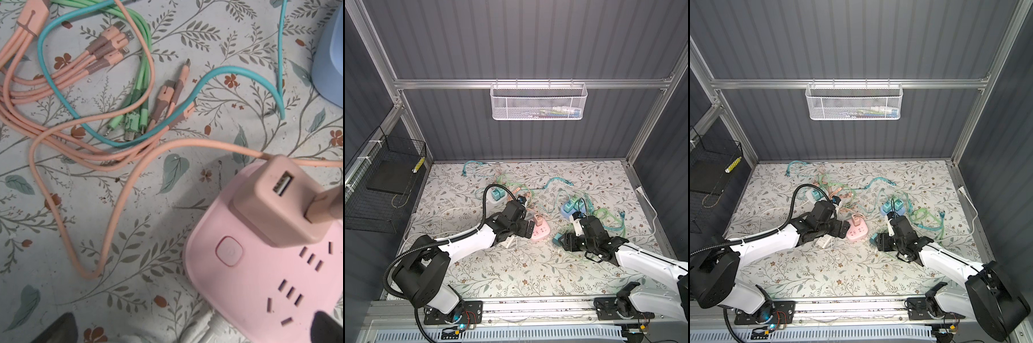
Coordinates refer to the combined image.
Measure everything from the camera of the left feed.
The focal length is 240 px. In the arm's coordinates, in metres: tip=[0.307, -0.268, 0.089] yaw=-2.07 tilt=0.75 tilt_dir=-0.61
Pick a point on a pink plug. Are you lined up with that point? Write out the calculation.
Pink plug: at (286, 207)
Spot straight below the gripper: (179, 299)
Gap right in the picture ≈ 0.044 m
Gap up in the picture ≈ 0.046 m
Picture right, in the arm's axes = (cos(yaw), sin(yaw)) = (cos(-2.07), sin(-2.07)) = (-0.479, -0.878)
Picture up, in the arm's axes = (-sin(yaw), cos(yaw)) = (0.878, -0.479)
Move = gap right · picture right + gap up · picture up = 0.044 · (-0.479, -0.878) + 0.046 · (0.878, -0.479) = (0.019, -0.061) m
Target = tip + move = (0.307, -0.268) + (0.019, -0.061) = (0.326, -0.329) m
Length of the move = √(0.019² + (-0.061)²) = 0.064 m
Lined up (within 0.02 m)? 0.064 ≥ 0.02, so no
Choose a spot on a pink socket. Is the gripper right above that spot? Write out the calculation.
Pink socket: at (268, 291)
Spot straight below the gripper: (179, 299)
Gap right in the picture ≈ 0.053 m
Gap up in the picture ≈ 0.007 m
Picture right, in the arm's axes = (cos(yaw), sin(yaw)) = (cos(-2.07), sin(-2.07)) = (-0.479, -0.878)
Picture up, in the arm's axes = (-sin(yaw), cos(yaw)) = (0.878, -0.479)
Move = gap right · picture right + gap up · picture up = 0.053 · (-0.479, -0.878) + 0.007 · (0.878, -0.479) = (-0.019, -0.050) m
Target = tip + move = (0.307, -0.268) + (-0.019, -0.050) = (0.288, -0.318) m
Length of the move = √((-0.019)² + (-0.050)²) = 0.053 m
Lined up (within 0.02 m)? 0.053 ≥ 0.02, so no
